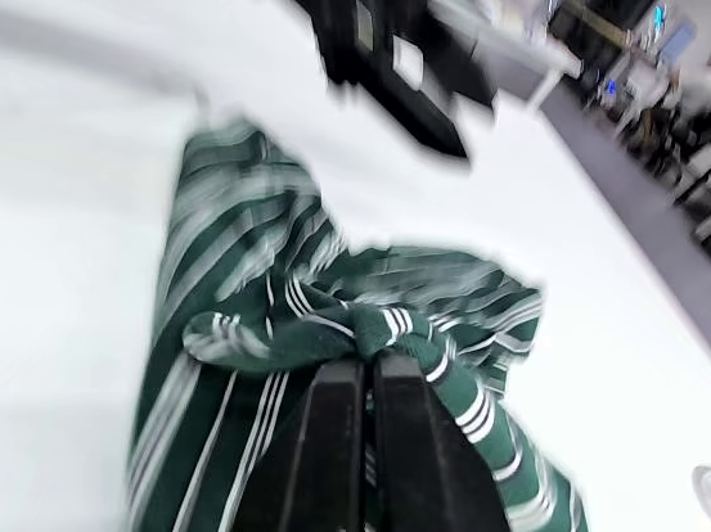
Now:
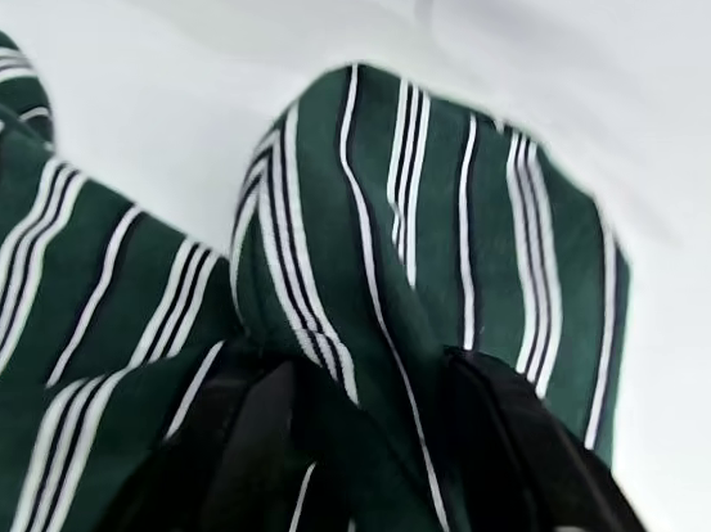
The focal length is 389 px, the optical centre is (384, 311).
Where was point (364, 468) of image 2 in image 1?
moved
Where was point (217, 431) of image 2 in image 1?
on the gripper
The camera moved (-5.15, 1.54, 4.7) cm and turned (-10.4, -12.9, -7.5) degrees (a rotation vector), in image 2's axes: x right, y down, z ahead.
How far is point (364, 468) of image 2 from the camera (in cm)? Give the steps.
Same point in image 1: it moved, so can't triangulate
Depth by eye ≈ 8.8 cm
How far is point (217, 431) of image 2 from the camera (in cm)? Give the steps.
Same point in image 1: it moves with the camera, so can't triangulate
Depth by eye ≈ 6.3 cm
